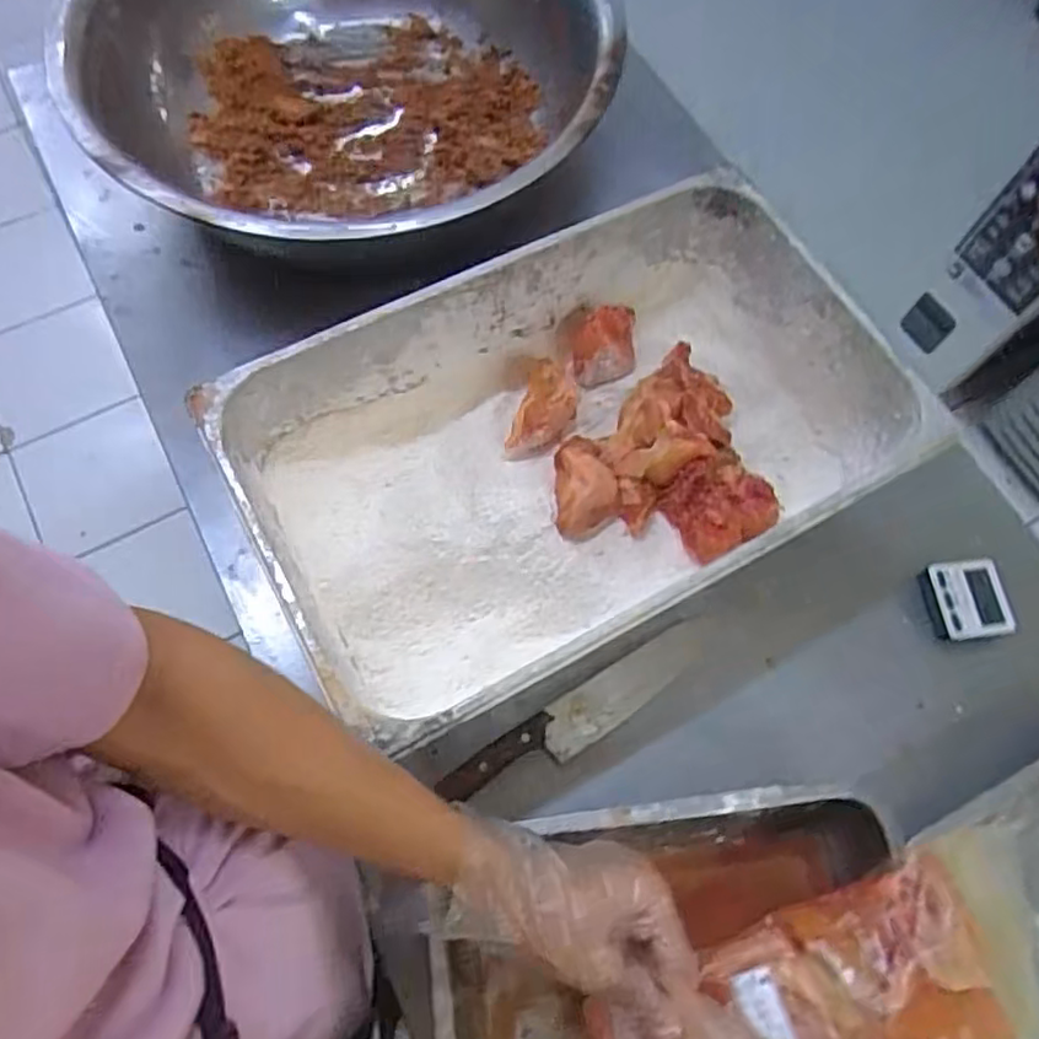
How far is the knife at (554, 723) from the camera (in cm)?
64.7
